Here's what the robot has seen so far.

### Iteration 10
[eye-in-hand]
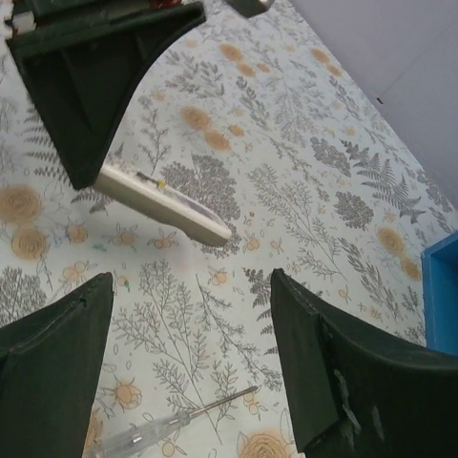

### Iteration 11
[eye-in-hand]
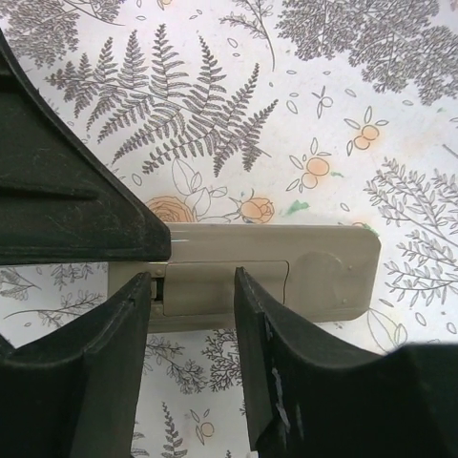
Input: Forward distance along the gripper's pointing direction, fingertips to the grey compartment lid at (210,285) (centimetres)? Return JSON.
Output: {"answer_cm": 0.6}
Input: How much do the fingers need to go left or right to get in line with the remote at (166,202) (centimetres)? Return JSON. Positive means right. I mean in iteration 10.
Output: {"right_cm": -1.8}
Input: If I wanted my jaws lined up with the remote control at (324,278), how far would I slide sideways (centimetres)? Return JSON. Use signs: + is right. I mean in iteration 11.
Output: {"right_cm": 6.3}
